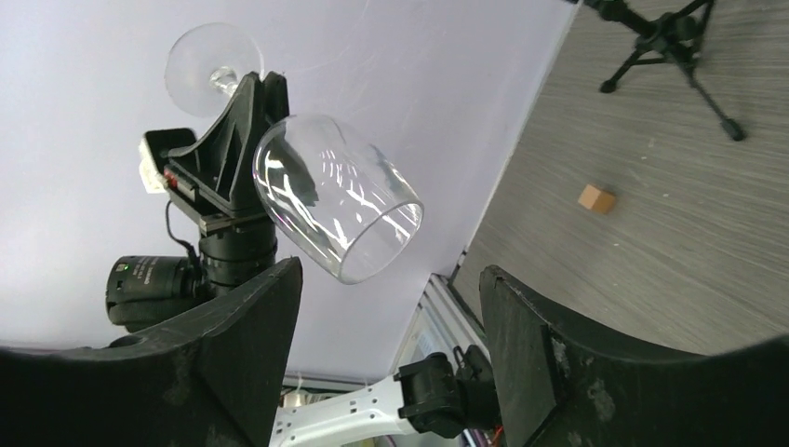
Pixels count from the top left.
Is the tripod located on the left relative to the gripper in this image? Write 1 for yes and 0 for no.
0
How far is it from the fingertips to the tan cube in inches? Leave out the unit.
15.7
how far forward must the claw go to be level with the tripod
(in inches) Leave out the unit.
11.7
